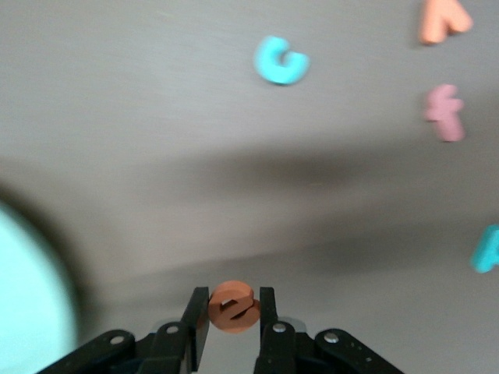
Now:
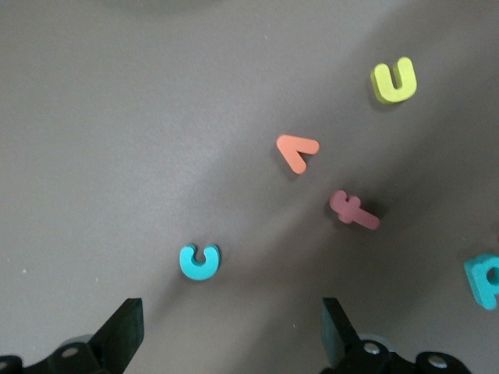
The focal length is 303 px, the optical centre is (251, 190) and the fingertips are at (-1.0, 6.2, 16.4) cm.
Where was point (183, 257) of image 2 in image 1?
[263, 47]
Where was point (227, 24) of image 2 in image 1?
out of view
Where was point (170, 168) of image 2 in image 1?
out of view
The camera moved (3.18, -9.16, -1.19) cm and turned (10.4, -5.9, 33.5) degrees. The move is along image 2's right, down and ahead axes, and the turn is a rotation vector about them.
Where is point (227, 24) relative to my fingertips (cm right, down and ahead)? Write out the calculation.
Same point in image 1: out of view, so can't triangulate
Depth ≈ 18.7 cm
Right of the camera = (x - centre x) × depth / focal length = (227 - 251) × 18.7 / 303 = -1.5 cm
Down from the camera = (y - centre y) × depth / focal length = (24 - 190) × 18.7 / 303 = -10.2 cm
From the fingertips = (right, down, depth) - fingertips = (-1.5, -10.2, 18.7) - (-1.0, 6.2, 16.4) = (-0.5, -16.4, 2.3) cm
Between the fingers? no
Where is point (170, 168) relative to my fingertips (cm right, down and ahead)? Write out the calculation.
Same point in image 1: out of view, so can't triangulate
Depth ≈ 19.3 cm
Right of the camera = (x - centre x) × depth / focal length = (170 - 251) × 19.3 / 303 = -5.2 cm
Down from the camera = (y - centre y) × depth / focal length = (168 - 190) × 19.3 / 303 = -1.4 cm
From the fingertips = (right, down, depth) - fingertips = (-5.2, -1.4, 19.3) - (-1.0, 6.2, 16.4) = (-4.2, -7.6, 2.9) cm
Between the fingers? no
